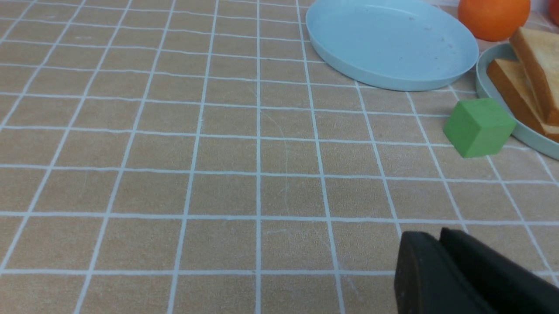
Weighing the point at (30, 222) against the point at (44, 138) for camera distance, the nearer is the point at (30, 222).
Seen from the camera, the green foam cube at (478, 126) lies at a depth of thirty-one centimetres.
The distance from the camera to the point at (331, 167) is thirty-one centimetres.
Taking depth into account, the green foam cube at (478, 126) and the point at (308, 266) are seventeen centimetres apart.
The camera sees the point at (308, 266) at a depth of twenty-four centimetres.
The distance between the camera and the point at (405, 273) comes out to eleven centimetres.
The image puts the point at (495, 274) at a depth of nine centimetres.
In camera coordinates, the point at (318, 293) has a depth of twenty-three centimetres.
